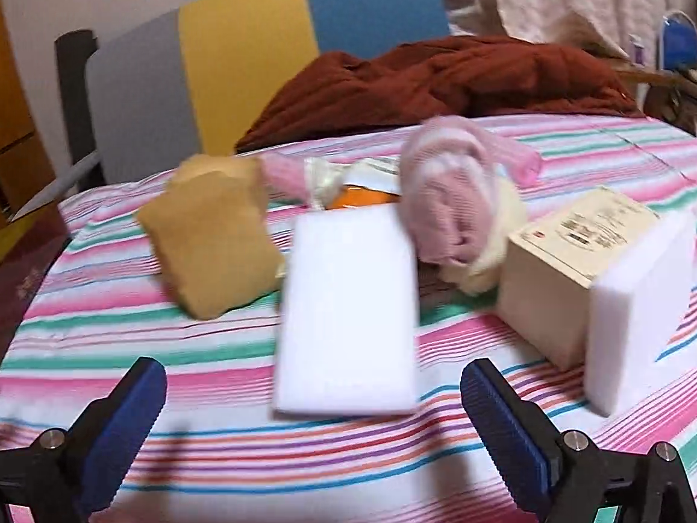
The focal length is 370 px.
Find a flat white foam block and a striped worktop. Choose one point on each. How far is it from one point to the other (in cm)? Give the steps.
Flat white foam block: pixel (347, 306), depth ≈ 15.5 cm
Striped worktop: pixel (254, 462), depth ≈ 13.6 cm
Gap in the image plane ≈ 7.6 cm
Depth gap = 15.5 - 13.6 = 1.9 cm
Total distance = √(gap in the image plane² + depth gap²) = √(7.6² + 1.9²) = 7.8 cm
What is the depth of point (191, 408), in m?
0.166
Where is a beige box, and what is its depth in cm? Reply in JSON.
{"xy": [567, 263], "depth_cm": 12.5}
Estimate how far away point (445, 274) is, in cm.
18.6
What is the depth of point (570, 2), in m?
0.743
